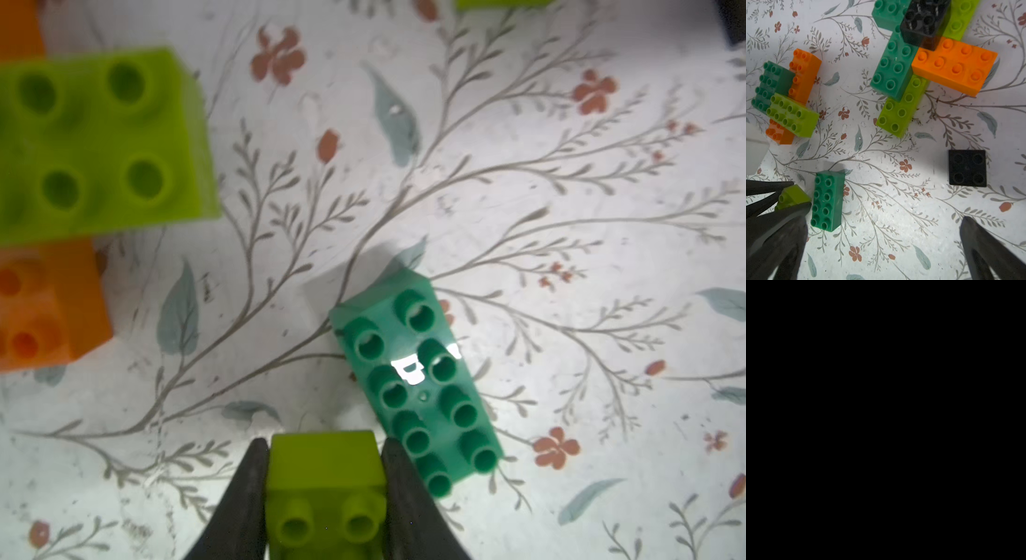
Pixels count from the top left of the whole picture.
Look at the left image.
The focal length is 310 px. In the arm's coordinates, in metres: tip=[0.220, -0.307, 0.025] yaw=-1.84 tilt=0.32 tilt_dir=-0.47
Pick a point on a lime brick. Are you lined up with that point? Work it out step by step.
Lime brick: pixel (324, 477)
Where the gripper would land: (331, 454)
Gap right in the image ≈ -0.003 m
Gap up in the image ≈ 0.007 m (as if seen from straight overhead; perspective puts the point's pixel below the landing spot)
Image right, in the arm's axes = (cos(yaw), sin(yaw)) = (cos(-1.84), sin(-1.84)) = (-0.266, -0.964)
Image up, in the arm's axes = (-sin(yaw), cos(yaw)) = (0.964, -0.266)
Move = gap right × image right + gap up × image up = -0.003 × (-0.266, -0.964) + 0.007 × (0.964, -0.266) = (0.008, 0.001) m
New position = tip + move = (0.220, -0.307) + (0.008, 0.001) = (0.228, -0.306) m
Distance to move = √(0.008² + 0.001²) = 0.008 m
Lined up (within 0.02 m)? 0.008 < 0.02, so yes
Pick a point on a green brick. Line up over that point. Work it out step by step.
Green brick: pixel (418, 387)
Where the gripper would land: (331, 454)
Gap right in the image ≈ 0.026 m
Gap up in the image ≈ 0.019 m
Image right, in the arm's axes = (cos(yaw), sin(yaw)) = (cos(-1.84), sin(-1.84)) = (-0.266, -0.964)
Image up, in the arm's axes = (-sin(yaw), cos(yaw)) = (0.964, -0.266)
Move = gap right × image right + gap up × image up = 0.026 × (-0.266, -0.964) + 0.019 × (0.964, -0.266) = (0.011, -0.030) m
New position = tip + move = (0.220, -0.307) + (0.011, -0.030) = (0.231, -0.337) m
Distance to move = √(0.011² + (-0.030)²) = 0.032 m
Already lined up (within 0.02 m)? 0.032 ≥ 0.02, so no
